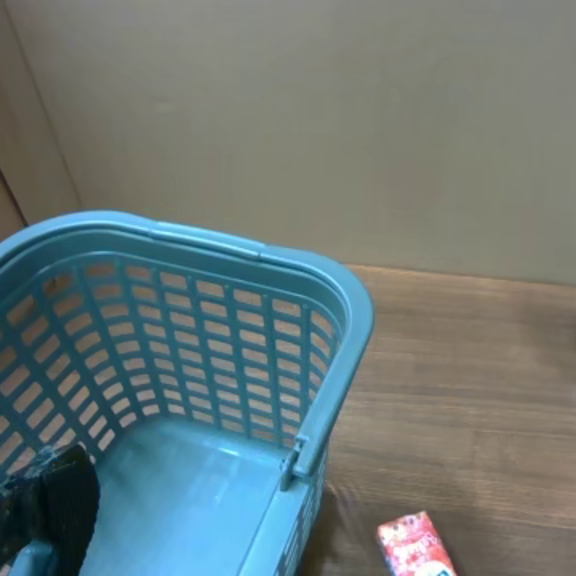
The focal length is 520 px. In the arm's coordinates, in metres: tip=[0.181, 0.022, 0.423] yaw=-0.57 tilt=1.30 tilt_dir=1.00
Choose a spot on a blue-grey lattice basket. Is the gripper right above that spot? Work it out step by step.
Blue-grey lattice basket: pixel (332, 320)
Going straight down, the gripper lands: below the picture
Offset right in the picture ≈ -0.022 m
Offset up in the picture ≈ 0.210 m
Picture right, in the arm's axes = (cos(yaw), sin(yaw)) = (cos(-0.57), sin(-0.57)) = (0.842, -0.540)
Picture up, in the arm's axes = (-sin(yaw), cos(yaw)) = (0.540, 0.842)
Move = offset right × picture right + offset up × picture up = -0.022 × (0.842, -0.540) + 0.210 × (0.540, 0.842) = (0.095, 0.189) m
New position = tip + move = (0.181, 0.022) + (0.095, 0.189) = (0.276, 0.211) m
Length of the move = √(0.095² + 0.189²) = 0.212 m
Lined up (within 0.02 m)? 0.212 ≥ 0.02, so no
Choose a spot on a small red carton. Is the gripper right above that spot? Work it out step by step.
Small red carton: pixel (412, 543)
Going straight down, the gripper lands: below the picture
Offset right in the picture ≈ 0.051 m
Offset up in the picture ≈ 0.156 m
Picture right, in the arm's axes = (cos(yaw), sin(yaw)) = (cos(-0.57), sin(-0.57)) = (0.842, -0.540)
Picture up, in the arm's axes = (-sin(yaw), cos(yaw)) = (0.540, 0.842)
Move = offset right × picture right + offset up × picture up = 0.051 × (0.842, -0.540) + 0.156 × (0.540, 0.842) = (0.127, 0.104) m
New position = tip + move = (0.181, 0.022) + (0.127, 0.104) = (0.308, 0.126) m
Length of the move = √(0.127² + 0.104²) = 0.164 m
Lined up (within 0.02 m)? 0.164 ≥ 0.02, so no
